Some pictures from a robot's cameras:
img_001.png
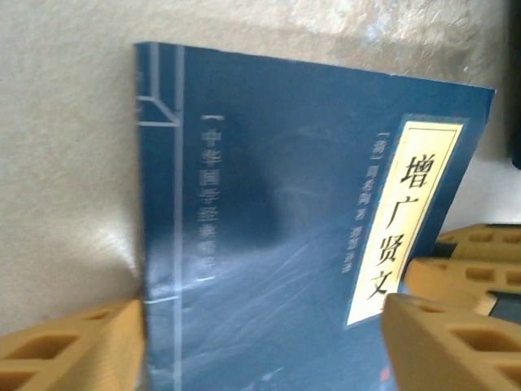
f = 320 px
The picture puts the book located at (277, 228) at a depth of 10 cm.
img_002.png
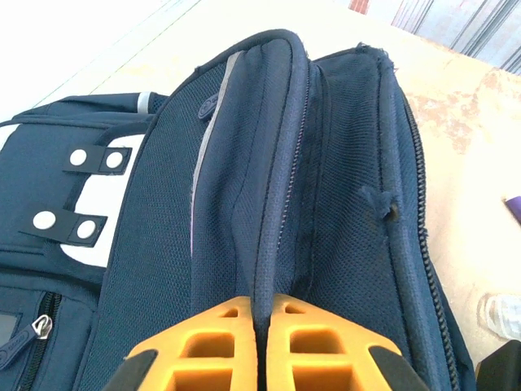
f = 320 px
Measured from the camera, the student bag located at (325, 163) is 12 cm away.
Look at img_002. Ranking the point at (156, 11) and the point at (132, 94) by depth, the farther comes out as the point at (156, 11).
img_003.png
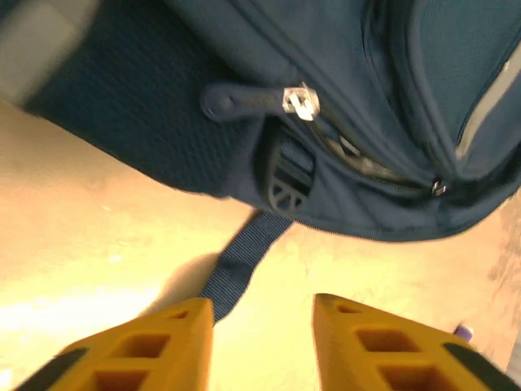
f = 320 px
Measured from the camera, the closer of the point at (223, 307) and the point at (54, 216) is the point at (54, 216).
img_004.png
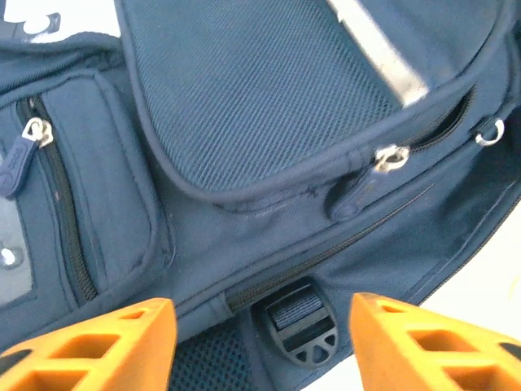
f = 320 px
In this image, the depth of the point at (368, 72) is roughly 13 cm.
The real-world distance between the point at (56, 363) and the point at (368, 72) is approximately 13 cm.
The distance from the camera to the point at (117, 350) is 6 cm.
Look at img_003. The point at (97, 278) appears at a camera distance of 14 cm.
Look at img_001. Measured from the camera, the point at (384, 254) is 13 cm away.
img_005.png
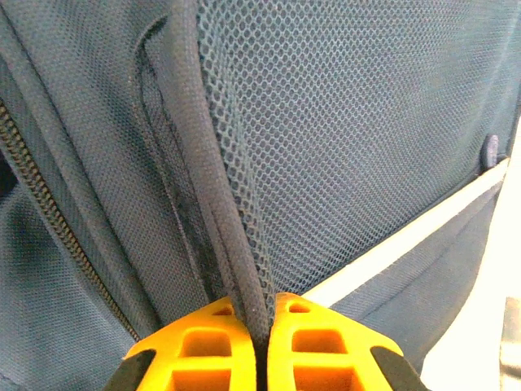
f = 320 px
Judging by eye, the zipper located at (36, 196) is 9 cm from the camera.
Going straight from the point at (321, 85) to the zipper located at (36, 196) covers 9 cm.
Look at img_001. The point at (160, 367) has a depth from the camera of 10 cm.
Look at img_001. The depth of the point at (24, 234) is 8 cm.
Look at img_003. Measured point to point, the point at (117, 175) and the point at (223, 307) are 9 cm apart.
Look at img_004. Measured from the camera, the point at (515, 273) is 19 cm away.
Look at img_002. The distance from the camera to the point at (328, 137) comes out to 12 cm.
